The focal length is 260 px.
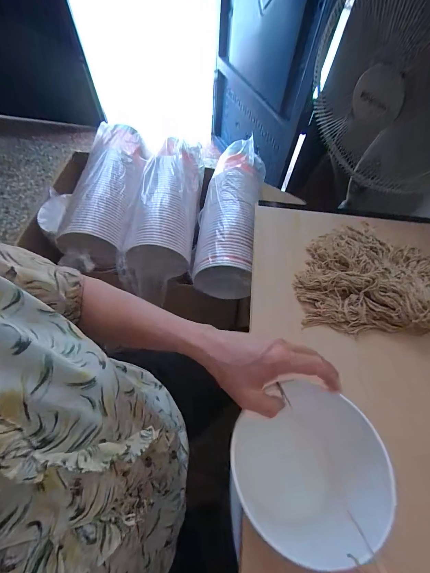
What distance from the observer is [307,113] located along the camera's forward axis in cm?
104.2

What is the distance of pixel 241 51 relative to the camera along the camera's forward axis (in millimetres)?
1638

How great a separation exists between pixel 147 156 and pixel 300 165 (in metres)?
0.796

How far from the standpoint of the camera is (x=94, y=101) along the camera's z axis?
1572 millimetres

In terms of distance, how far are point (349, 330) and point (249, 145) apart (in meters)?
0.667

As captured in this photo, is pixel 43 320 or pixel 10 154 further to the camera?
pixel 10 154

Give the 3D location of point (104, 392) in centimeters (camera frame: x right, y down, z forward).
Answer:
(-10.2, 9.7, 23.9)

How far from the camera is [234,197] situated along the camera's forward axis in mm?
704

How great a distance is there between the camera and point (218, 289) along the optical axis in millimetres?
711

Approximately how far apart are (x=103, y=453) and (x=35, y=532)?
5.8 centimetres

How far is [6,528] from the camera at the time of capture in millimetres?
154

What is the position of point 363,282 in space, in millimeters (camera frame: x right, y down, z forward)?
(283, -7, 495)

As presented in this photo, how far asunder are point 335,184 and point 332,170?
0.279 ft

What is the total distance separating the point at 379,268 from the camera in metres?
0.524

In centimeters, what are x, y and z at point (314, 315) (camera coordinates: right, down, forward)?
(19.1, 5.6, 49.7)

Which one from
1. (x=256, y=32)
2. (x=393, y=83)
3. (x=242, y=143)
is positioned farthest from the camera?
(x=256, y=32)

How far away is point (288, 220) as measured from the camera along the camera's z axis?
621mm

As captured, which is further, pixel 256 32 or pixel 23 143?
pixel 23 143

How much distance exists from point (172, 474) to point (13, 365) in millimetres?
312

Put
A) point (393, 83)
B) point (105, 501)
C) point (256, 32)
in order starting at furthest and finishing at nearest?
point (256, 32) → point (393, 83) → point (105, 501)

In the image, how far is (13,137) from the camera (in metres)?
1.731

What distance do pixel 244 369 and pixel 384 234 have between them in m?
0.516

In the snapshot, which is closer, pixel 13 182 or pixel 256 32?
pixel 256 32
